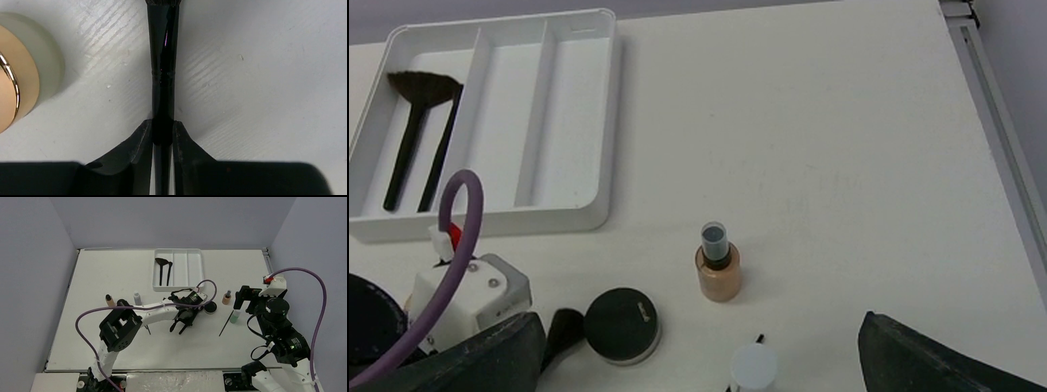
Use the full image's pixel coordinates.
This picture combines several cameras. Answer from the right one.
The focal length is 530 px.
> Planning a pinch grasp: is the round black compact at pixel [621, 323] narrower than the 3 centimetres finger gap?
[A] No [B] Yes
[A] No
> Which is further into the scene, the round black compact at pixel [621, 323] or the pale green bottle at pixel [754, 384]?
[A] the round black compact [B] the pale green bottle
[A] the round black compact
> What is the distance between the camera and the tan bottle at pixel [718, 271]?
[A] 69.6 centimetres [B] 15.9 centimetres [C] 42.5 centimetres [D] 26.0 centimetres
[C] 42.5 centimetres
